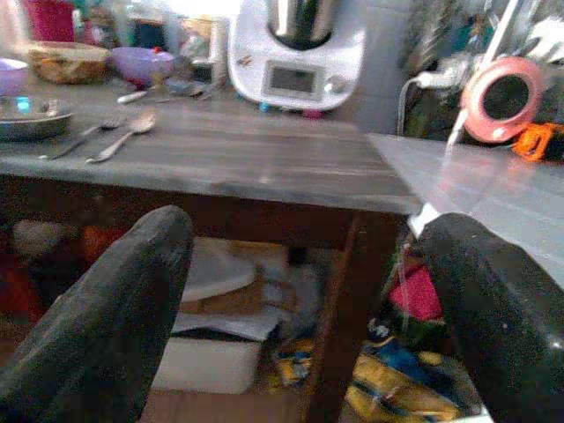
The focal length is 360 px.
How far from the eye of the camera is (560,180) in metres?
0.575

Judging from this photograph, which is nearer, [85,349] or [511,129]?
[85,349]

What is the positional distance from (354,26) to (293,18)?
137 millimetres

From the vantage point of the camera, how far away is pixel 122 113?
581 mm

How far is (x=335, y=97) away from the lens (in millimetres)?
734

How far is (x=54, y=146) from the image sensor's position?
0.417 meters

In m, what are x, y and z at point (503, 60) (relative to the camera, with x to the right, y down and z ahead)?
(0.398, -0.260, 0.634)

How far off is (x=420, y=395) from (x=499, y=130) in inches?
21.80

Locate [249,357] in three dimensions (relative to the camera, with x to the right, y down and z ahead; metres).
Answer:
(-0.074, 0.365, 0.858)

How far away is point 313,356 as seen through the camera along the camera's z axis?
61.7cm

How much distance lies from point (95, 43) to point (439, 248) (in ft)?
3.353

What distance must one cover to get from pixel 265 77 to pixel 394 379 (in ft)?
2.305

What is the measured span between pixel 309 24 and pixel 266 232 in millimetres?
517

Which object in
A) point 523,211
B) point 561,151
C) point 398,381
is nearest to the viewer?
point 523,211

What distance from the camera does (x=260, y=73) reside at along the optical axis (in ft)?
2.427

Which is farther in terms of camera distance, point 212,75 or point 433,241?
point 212,75

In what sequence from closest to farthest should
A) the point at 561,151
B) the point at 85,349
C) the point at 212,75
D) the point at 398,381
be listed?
the point at 85,349 → the point at 561,151 → the point at 398,381 → the point at 212,75

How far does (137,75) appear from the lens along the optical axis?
31.30 inches

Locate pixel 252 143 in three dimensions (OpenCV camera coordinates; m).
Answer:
(-0.042, -0.093, 0.529)

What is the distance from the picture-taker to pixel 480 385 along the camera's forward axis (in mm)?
75

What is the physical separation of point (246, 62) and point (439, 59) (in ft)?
1.489

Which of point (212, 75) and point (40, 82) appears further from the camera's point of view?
point (212, 75)

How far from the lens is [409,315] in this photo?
85.1 centimetres
